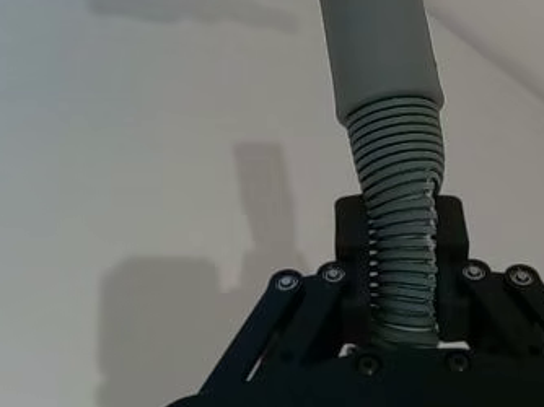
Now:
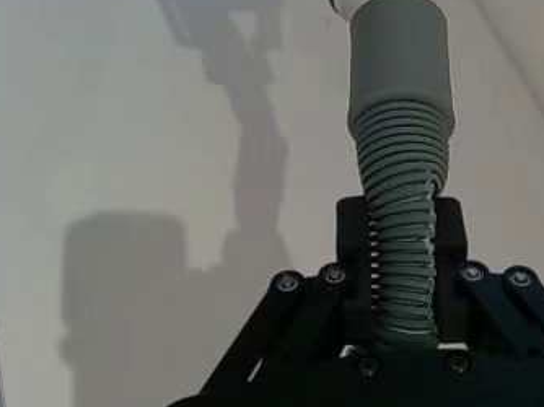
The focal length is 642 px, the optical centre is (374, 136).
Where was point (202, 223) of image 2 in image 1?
[43, 248]
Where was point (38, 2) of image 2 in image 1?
out of view
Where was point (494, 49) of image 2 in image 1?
out of view
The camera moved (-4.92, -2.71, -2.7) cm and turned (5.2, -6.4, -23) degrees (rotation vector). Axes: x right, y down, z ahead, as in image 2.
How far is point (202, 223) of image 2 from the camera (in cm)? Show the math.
Same point in image 1: (43, 248)
Lens distortion: small
Corrected for the turn = (43, 248) rotated by (-5.2, 6.4, 23) degrees = (97, 180)
Parallax in x = 97 - 202 = -105 px
Pixels from centre = 97 - 374 = -277 px
Depth = (focal length * move right - pixels from centre * move ahead) / parallax = (642 * (-4.92) - (-277) * (-2.7)) / (-105) = (-3158.64 - 747.9) / (-105) = -3906.54 / (-105) = 37.2 cm
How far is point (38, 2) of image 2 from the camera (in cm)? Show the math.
Same point in image 1: out of view, so can't triangulate
Depth: about 39.6 cm
